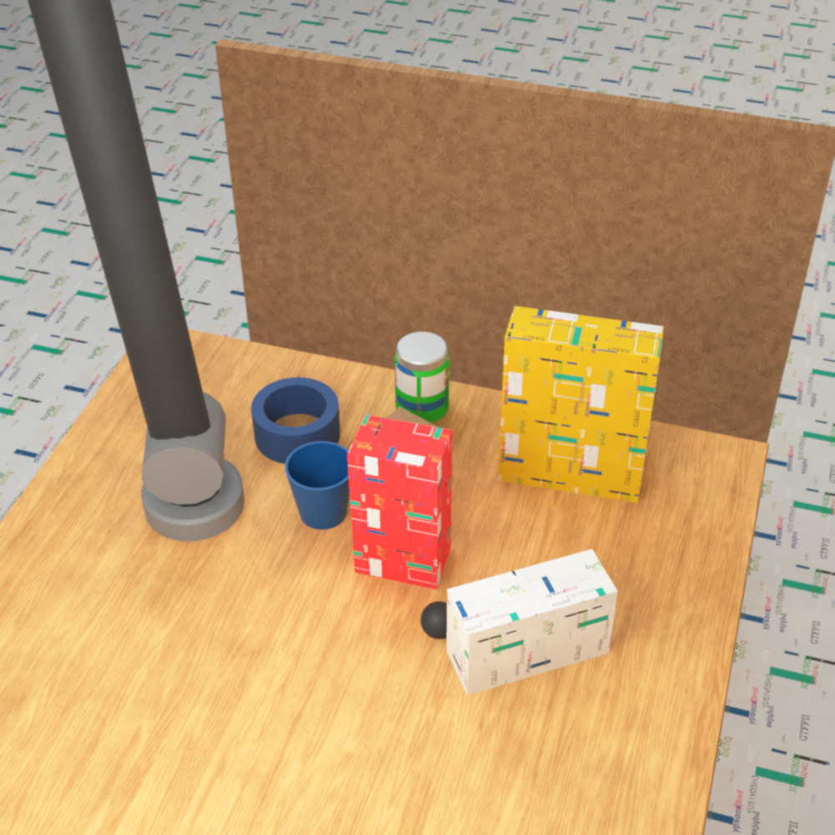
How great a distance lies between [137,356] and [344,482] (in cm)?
26.9

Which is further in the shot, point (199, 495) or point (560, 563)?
point (199, 495)

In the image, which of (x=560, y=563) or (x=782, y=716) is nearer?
(x=560, y=563)

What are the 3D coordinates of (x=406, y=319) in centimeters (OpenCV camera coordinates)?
(-1.8, -15.4, 208.0)

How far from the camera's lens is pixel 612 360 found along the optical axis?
1.41 meters

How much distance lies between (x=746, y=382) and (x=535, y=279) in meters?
0.35

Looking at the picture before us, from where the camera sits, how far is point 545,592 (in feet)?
4.31

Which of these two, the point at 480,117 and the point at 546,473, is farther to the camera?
the point at 480,117

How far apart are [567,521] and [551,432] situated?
107 mm

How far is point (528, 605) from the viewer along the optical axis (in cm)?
130.1

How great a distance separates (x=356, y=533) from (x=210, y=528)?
7.20 inches

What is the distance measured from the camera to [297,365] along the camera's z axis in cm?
172.9

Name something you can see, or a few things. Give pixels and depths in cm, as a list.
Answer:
- box (401, 500): 136.7 cm

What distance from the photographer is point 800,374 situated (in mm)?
2732

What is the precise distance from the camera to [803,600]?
229.0 cm

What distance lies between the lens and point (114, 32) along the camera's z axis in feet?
3.73

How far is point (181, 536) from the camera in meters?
1.49

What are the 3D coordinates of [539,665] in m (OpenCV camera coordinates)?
(0.125, 0.252, 1.352)
